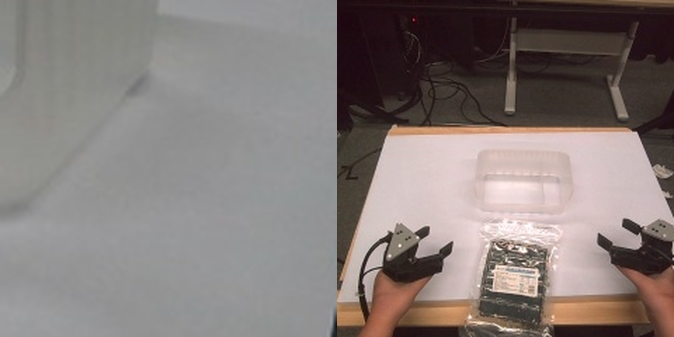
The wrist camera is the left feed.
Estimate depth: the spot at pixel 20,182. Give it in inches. ~9.3 in
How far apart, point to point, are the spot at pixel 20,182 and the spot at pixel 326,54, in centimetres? ~16.6 cm
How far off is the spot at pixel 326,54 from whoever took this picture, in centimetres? ~33.7 cm
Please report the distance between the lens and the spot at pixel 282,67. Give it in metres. ~0.328 m
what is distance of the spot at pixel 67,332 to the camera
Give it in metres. ~0.203 m
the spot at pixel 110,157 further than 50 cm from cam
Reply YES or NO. NO
